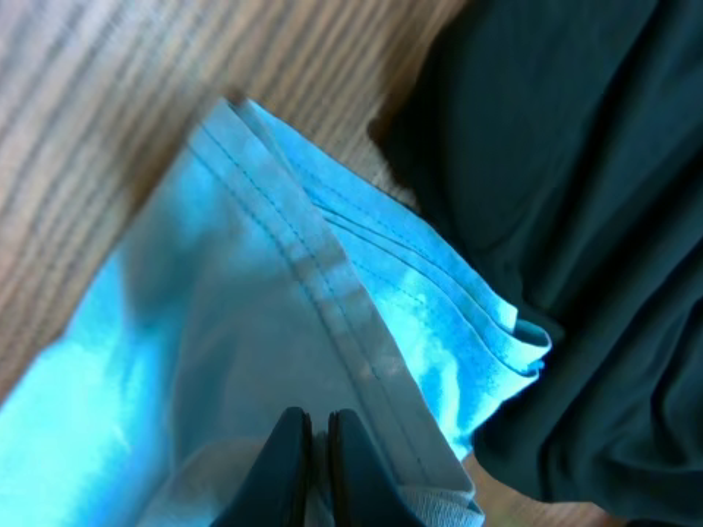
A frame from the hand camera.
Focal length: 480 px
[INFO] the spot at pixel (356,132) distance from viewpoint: 16.0 centimetres
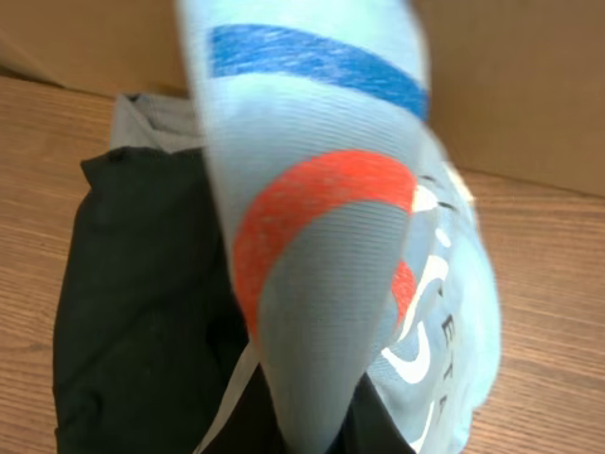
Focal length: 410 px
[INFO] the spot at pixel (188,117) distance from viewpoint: 32.6 centimetres
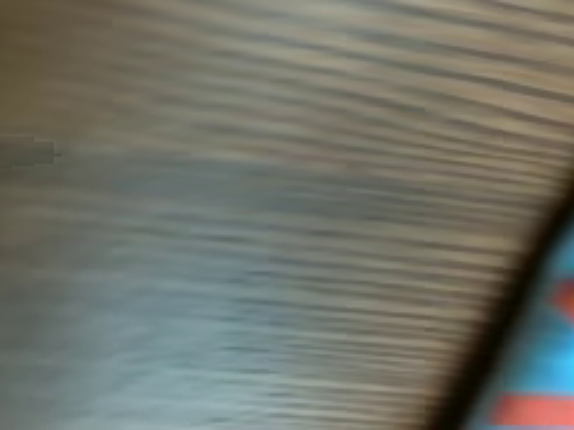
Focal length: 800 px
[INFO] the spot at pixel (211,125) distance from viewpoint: 16.4 centimetres
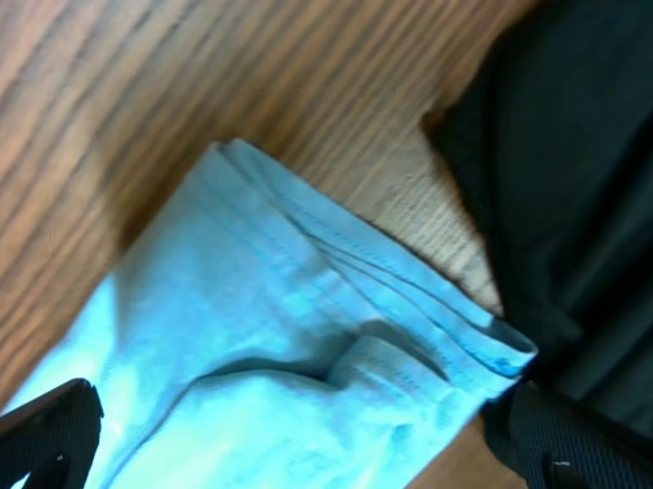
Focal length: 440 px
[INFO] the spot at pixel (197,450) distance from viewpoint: 17.3 centimetres
